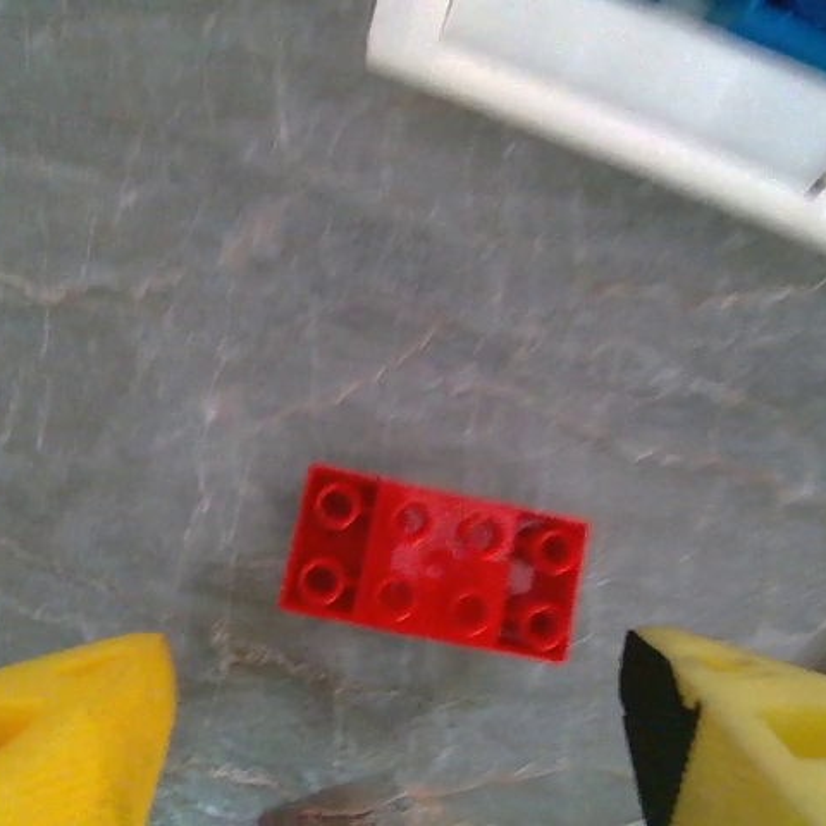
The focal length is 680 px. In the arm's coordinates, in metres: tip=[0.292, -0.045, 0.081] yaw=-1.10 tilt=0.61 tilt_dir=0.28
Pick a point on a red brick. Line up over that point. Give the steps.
Red brick: pixel (436, 561)
Going straight down, the gripper lands at: (364, 615)
Gap right in the image ≈ 0.016 m
Gap up in the image ≈ 0.011 m
Image right, in the arm's axes = (cos(yaw), sin(yaw)) = (cos(-1.10), sin(-1.10)) = (0.454, -0.891)
Image up, in the arm's axes = (-sin(yaw), cos(yaw)) = (0.891, 0.454)
Move = gap right × image right + gap up × image up = 0.016 × (0.454, -0.891) + 0.011 × (0.891, 0.454) = (0.017, -0.009) m
Goal = tip + move = (0.292, -0.045) + (0.017, -0.009) = (0.309, -0.054) m
Distance to move = √(0.017² + (-0.009)²) = 0.019 m
Already lined up (within 0.02 m)? 0.019 < 0.02, so yes
